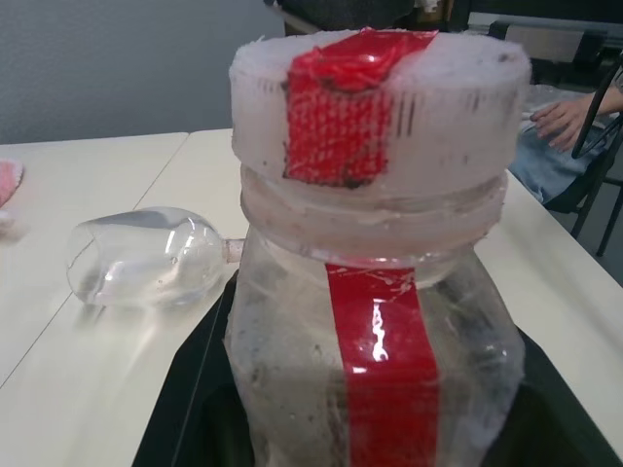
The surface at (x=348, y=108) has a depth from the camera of 60 mm.
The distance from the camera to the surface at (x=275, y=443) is 60 mm.
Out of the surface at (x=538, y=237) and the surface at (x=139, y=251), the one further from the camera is the surface at (x=538, y=237).
